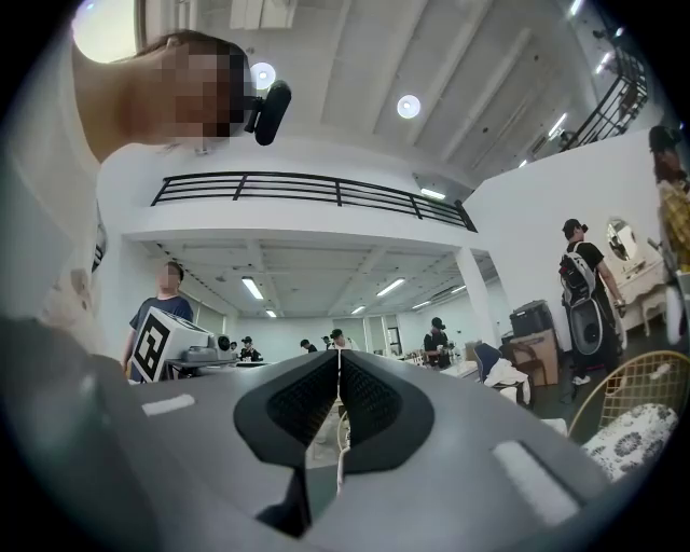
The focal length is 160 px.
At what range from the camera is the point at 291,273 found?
317.5 centimetres

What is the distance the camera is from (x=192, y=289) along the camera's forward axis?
3230 mm

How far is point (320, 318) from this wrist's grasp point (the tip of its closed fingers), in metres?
6.815

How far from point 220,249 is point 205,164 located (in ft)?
6.002

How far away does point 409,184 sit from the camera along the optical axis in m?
3.380

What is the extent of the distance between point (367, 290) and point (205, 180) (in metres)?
4.535

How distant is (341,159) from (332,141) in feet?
2.239

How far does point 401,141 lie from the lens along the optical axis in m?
4.083

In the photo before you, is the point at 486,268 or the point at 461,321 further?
the point at 461,321

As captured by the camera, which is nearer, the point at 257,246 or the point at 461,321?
the point at 257,246

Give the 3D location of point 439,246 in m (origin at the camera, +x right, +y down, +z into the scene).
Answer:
(1.579, -0.421, 2.434)

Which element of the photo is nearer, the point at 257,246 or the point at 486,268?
the point at 257,246

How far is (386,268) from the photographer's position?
358.4 centimetres

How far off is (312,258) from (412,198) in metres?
2.258

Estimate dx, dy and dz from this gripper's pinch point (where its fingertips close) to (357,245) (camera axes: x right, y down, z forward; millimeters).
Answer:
(244, -489, 2521)

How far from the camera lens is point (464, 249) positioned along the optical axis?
2509 millimetres

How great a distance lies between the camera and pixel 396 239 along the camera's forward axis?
216.7cm

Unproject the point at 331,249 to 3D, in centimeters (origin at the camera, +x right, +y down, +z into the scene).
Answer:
(-18.6, -37.1, 266.8)

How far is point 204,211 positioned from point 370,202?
2.453 m

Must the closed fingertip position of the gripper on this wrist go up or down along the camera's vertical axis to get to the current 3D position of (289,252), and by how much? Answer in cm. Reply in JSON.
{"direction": "up", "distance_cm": 37.1}

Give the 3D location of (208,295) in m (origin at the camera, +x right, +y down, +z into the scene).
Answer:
(-3.799, 0.679, 3.850)

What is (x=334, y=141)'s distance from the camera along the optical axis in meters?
3.235

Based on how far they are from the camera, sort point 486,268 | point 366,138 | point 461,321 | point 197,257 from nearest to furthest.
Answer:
point 197,257, point 366,138, point 486,268, point 461,321

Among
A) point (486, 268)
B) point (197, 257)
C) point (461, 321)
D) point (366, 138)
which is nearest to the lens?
point (197, 257)

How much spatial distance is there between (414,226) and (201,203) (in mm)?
3009

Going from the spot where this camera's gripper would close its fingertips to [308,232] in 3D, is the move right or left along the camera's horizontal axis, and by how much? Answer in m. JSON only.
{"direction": "left", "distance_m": 0.388}

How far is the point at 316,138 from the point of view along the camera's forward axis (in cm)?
314.2
